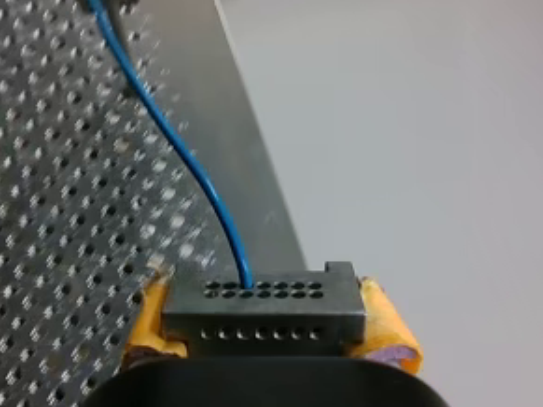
Can you tell how far pixel <361, 183> is from the camera? Answer in metres. 0.621 metres
What's the camera depth reading for pixel <426, 56>? Answer in metres. 0.734 metres
Which has the lower depth value, pixel <383, 198> or pixel <56, 325>? pixel <56, 325>
Need depth of pixel <131, 299> from the camera. Answer in metres. 0.355 metres
What's the range from the camera to pixel <109, 150>? Answer in metres. 0.370 metres
Please determine how far apart pixel <361, 183> and pixel <426, 56> are. Answer in metres. 0.224 metres
Please tell me the depth of pixel <308, 77> as seen from the camera. Answer in metres. 0.646 metres
